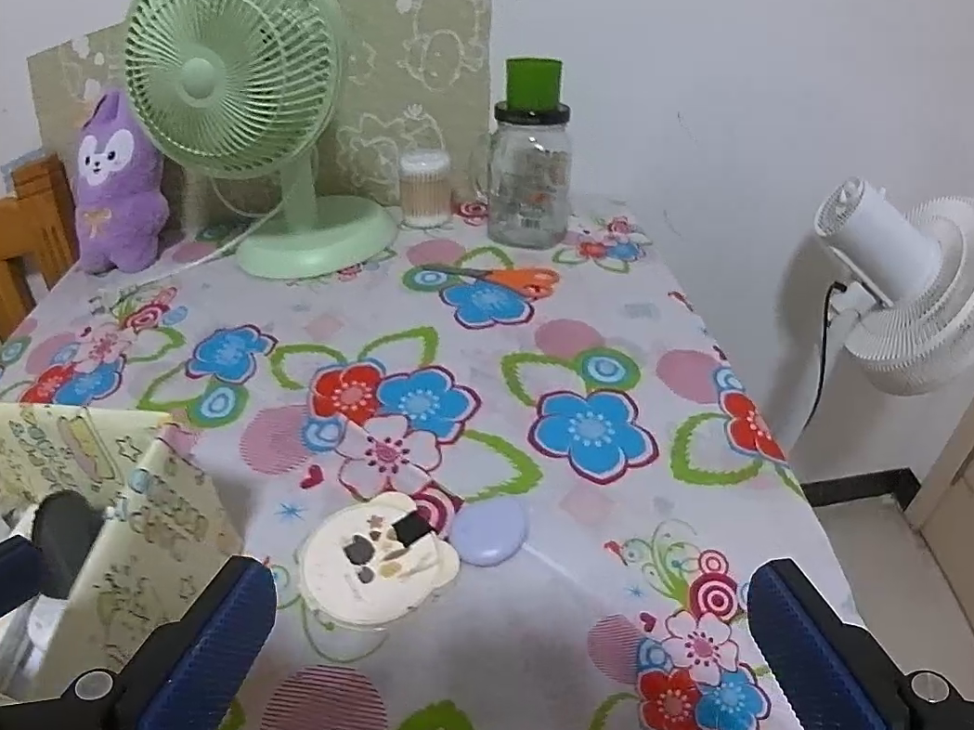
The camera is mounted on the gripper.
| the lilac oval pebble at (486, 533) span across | 4.2 cm |
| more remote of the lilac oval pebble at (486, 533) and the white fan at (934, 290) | The white fan |
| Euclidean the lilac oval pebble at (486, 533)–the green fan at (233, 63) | 38.1 cm |
